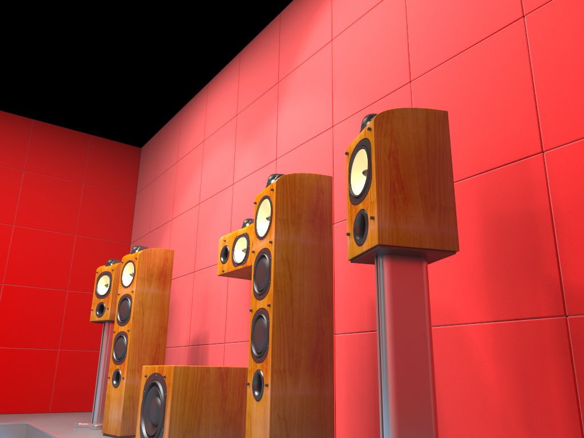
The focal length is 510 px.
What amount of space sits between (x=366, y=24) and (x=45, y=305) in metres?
3.49

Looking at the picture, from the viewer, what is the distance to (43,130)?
4.60 m

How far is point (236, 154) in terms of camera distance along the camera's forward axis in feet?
10.8

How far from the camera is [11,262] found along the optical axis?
4202 mm

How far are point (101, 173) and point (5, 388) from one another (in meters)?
2.01

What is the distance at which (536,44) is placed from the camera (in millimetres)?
1649

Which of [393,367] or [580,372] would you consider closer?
[393,367]

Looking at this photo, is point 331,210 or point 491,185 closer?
point 491,185

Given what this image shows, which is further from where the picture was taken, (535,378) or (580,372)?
(535,378)

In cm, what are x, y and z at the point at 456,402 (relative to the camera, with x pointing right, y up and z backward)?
(54, -60, -165)

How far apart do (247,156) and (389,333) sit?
6.86 ft

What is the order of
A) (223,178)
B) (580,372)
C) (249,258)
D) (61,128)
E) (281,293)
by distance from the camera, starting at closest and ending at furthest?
(580,372), (281,293), (249,258), (223,178), (61,128)

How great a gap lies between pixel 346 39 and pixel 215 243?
1534mm

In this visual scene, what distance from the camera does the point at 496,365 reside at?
1557 mm

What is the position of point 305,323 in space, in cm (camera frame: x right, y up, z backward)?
(4, -35, -168)

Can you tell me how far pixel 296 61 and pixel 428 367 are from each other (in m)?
2.09

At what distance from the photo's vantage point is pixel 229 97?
357 centimetres

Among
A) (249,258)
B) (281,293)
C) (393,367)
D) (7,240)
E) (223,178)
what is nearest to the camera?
(393,367)

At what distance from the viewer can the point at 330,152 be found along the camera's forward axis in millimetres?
2466

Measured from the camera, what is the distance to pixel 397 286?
1305 millimetres

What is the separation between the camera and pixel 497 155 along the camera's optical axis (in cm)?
169

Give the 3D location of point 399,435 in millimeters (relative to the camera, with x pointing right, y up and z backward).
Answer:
(255, -512, -1197)

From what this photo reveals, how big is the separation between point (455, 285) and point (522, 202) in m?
0.35
